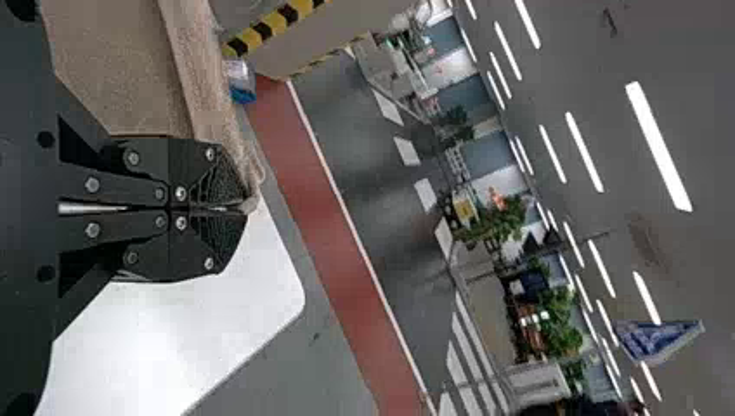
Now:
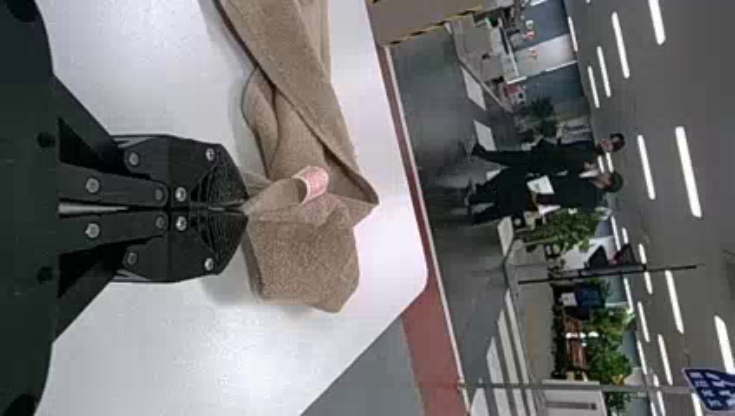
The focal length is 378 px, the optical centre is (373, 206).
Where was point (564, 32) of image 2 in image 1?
[461, 45]
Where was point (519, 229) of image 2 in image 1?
[456, 230]
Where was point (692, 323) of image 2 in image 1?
[619, 285]
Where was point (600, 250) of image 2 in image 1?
[530, 236]
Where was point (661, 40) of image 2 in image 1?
[537, 42]
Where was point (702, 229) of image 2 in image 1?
[607, 201]
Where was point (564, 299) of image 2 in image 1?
[512, 287]
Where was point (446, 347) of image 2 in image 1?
[401, 361]
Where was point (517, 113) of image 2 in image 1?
[435, 124]
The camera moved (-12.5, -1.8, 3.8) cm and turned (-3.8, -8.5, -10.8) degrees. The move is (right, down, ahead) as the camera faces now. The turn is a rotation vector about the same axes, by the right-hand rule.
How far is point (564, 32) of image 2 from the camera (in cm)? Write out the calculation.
In image 1: (461, 45)
Lens distortion: small
With the camera's turn undone = (461, 45) rotated by (3.8, 8.5, 10.8) degrees = (561, 32)
Parallax in x = 561 - 564 = -3 px, too small to triangulate
Depth by eye: about 1204.1 cm
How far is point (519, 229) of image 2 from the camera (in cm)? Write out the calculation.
In image 1: (456, 230)
Lens distortion: small
With the camera's turn undone = (456, 230) rotated by (3.8, 8.5, 10.8) degrees = (513, 227)
Parallax in x = 513 - 519 = -6 px, too small to triangulate
Depth by eye: about 847.2 cm
